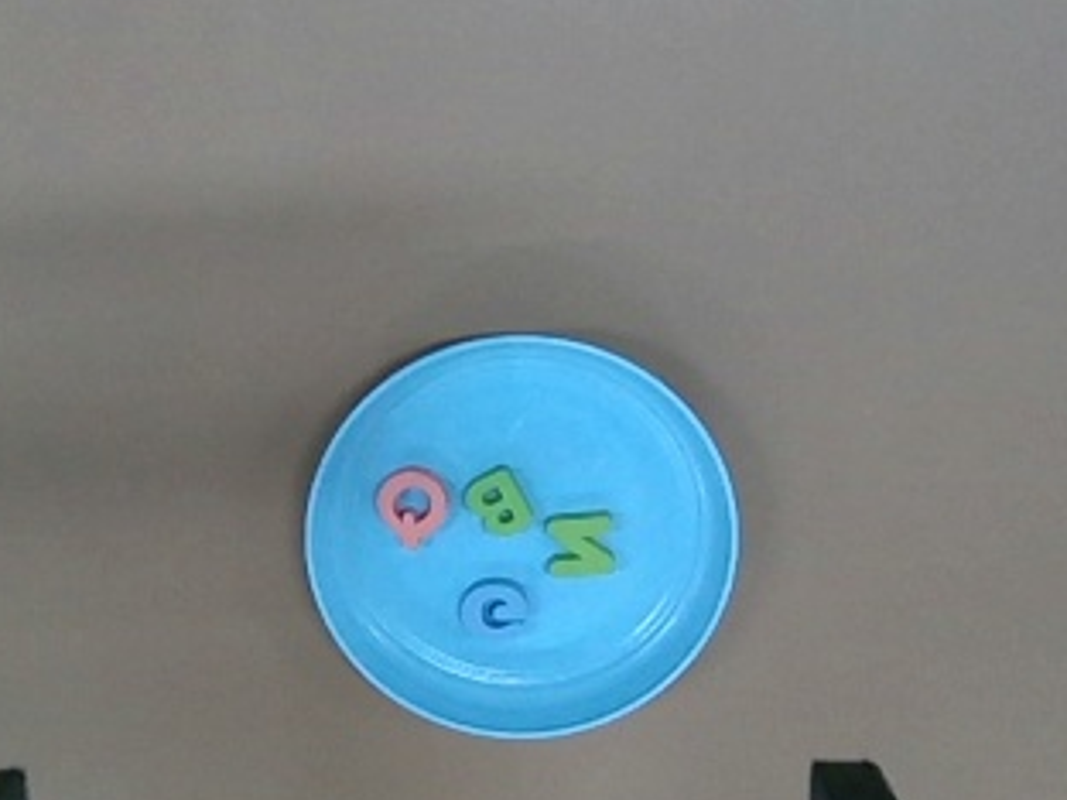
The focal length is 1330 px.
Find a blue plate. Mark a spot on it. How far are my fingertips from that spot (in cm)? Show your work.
Where the fingertips would meet: pixel (419, 788), depth ≈ 16.4 cm
Blue plate: pixel (401, 641), depth ≈ 63.3 cm
Forward = object depth − fingertip depth = 63.3 − 16.4 = 46.9 cm
Right of the fingertips ≈ -3.9 cm
Down from the fingertips ≈ 10.0 cm
Distance = √(forward² + right² + down²) = √(46.9² + (-3.9)² + 10.0²) = 48.1 cm
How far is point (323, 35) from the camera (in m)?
0.576
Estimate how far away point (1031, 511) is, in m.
0.625
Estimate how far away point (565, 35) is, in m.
0.576
